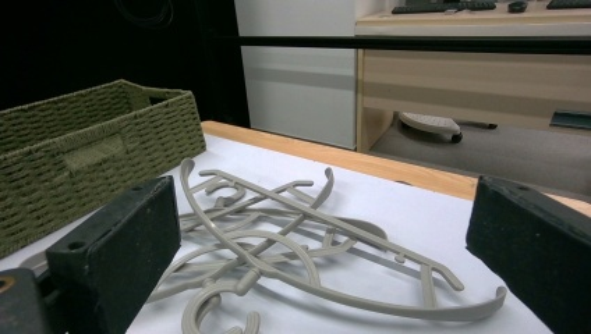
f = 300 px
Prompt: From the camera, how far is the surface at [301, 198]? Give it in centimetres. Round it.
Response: about 44 centimetres

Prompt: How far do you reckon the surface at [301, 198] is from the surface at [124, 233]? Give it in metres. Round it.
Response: about 0.38 metres

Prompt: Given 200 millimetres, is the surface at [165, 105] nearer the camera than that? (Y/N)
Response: N

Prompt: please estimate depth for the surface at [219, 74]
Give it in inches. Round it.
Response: about 62 inches

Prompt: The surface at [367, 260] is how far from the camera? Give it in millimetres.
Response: about 334 millimetres

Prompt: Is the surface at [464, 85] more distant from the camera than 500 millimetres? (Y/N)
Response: Y

